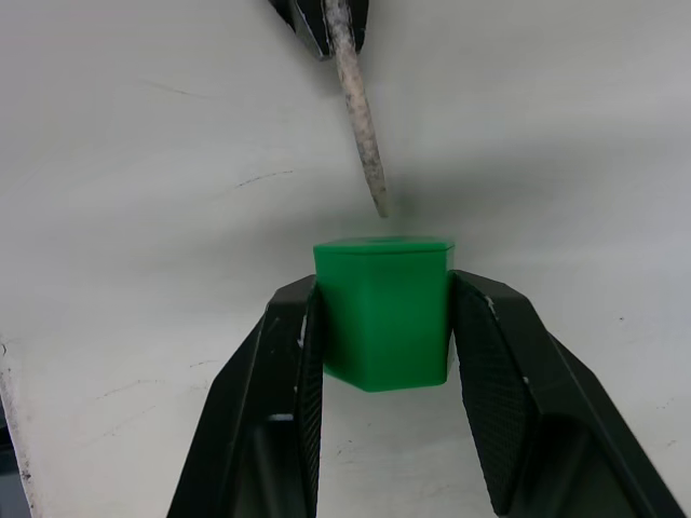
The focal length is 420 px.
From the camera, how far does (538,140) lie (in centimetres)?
10.9

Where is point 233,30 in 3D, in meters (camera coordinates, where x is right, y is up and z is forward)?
(-0.028, 0.056, 0.104)

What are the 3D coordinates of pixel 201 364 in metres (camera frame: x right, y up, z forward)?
(-0.037, -0.027, 0.107)

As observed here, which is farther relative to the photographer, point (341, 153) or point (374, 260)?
point (341, 153)

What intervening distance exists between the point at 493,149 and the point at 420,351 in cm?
5.7

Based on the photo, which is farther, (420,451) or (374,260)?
(420,451)

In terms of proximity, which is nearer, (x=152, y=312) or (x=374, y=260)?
(x=374, y=260)

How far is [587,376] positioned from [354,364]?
42 mm

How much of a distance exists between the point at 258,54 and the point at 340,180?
3.7 cm

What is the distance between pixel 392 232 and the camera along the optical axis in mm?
106

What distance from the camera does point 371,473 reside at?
105 millimetres

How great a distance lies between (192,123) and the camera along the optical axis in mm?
105

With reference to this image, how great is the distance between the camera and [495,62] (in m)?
0.11

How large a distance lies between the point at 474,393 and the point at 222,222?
0.230 ft

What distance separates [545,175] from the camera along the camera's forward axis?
11.0 centimetres

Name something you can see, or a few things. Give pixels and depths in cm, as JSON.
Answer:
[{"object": "green block", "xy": [382, 314], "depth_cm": 8.4}]

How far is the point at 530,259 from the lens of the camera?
0.359 feet

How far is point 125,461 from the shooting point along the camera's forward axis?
4.26 inches
